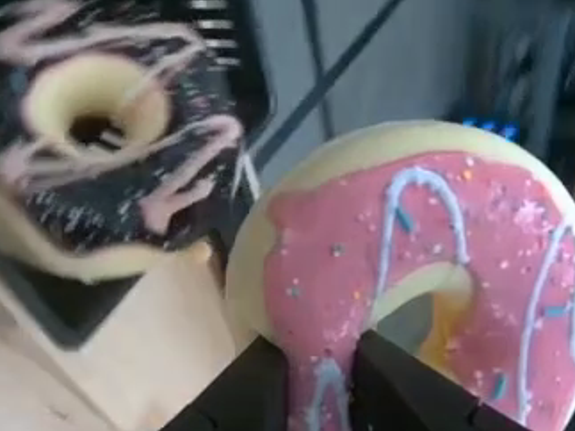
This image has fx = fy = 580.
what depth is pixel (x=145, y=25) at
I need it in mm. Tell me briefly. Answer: It's 160 mm away.
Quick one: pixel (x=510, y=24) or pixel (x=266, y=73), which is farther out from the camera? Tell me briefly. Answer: Pixel (x=510, y=24) is deeper.
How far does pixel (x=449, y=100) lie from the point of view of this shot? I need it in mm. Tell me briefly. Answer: The camera is 3329 mm from pixel (x=449, y=100).
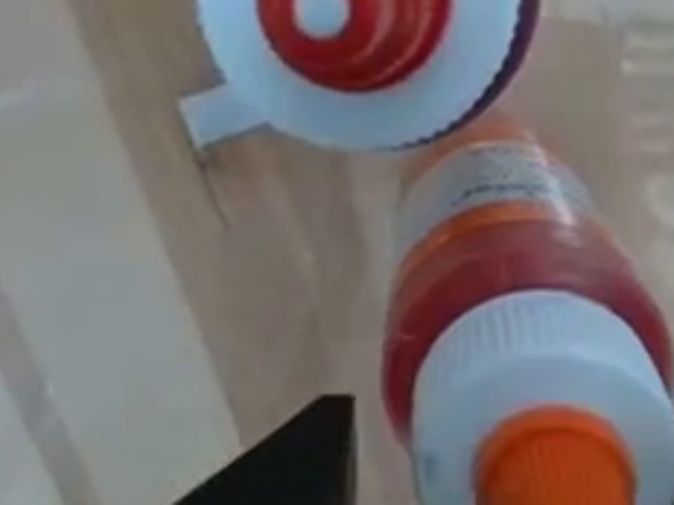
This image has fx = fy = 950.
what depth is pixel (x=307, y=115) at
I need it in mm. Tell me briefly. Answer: It's 82 mm away.
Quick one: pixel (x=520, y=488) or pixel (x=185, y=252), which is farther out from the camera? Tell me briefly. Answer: Pixel (x=185, y=252) is deeper.
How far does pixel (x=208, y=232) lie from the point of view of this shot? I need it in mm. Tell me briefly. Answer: The camera is 194 mm from pixel (x=208, y=232).
